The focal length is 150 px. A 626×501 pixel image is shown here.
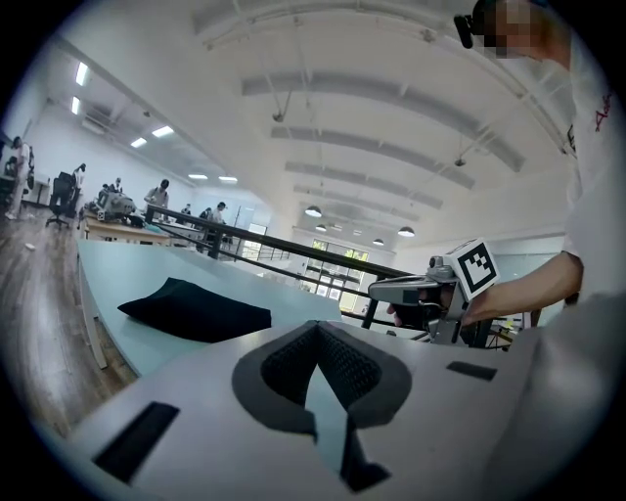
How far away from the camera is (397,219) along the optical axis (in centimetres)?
614.1

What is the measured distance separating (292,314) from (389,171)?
478.6 cm

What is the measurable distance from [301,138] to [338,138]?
0.959 metres

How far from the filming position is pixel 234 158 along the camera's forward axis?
269.4 cm

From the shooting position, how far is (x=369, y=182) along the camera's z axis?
4630 mm

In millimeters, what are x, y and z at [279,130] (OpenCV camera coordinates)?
(-994, -3179, 3349)

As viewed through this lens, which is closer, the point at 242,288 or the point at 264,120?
the point at 242,288

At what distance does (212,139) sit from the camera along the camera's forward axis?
6.461 ft

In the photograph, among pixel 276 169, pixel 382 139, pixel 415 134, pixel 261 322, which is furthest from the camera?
pixel 276 169

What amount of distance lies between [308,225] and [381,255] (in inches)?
148.68

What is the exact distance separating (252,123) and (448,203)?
6.512 meters

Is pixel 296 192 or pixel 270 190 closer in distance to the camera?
pixel 270 190

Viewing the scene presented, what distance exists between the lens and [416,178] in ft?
12.206

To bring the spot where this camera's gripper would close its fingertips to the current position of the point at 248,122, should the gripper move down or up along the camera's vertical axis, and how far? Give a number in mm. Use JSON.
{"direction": "up", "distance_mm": 2897}

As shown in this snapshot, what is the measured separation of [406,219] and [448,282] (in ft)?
22.744

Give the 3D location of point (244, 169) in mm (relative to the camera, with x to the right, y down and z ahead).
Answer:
(-1741, -1885, 3144)

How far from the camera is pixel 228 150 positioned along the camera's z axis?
2442mm

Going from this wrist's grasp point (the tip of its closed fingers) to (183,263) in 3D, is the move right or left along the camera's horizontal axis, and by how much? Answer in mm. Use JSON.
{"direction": "left", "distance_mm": 727}

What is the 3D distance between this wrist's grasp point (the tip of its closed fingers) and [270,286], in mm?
770

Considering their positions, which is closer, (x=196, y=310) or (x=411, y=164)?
(x=196, y=310)

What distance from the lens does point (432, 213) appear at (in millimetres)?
4902

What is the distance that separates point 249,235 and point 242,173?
9.387 feet

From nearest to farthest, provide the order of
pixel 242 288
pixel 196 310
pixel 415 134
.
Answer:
pixel 196 310 → pixel 242 288 → pixel 415 134

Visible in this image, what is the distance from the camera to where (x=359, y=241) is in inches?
274.96

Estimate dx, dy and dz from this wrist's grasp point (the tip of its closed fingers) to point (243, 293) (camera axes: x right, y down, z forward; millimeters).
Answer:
(-326, 147, 484)

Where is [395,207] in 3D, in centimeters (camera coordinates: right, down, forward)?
(327.3, -161.9, 553.7)

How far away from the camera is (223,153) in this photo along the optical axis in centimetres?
235.0
